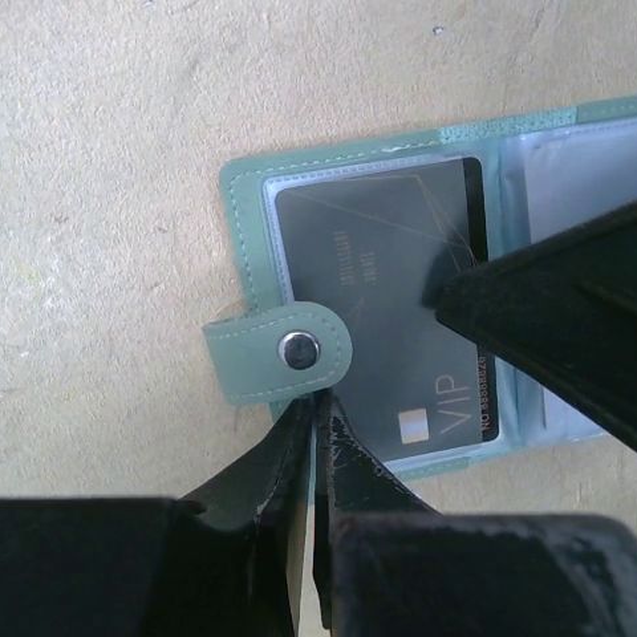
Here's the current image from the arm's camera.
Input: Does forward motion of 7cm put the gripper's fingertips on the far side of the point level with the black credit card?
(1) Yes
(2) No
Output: 1
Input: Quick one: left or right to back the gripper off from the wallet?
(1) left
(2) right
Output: 1
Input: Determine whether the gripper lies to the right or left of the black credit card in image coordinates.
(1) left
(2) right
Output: 1
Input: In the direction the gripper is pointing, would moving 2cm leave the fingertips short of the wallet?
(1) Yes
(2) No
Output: 1
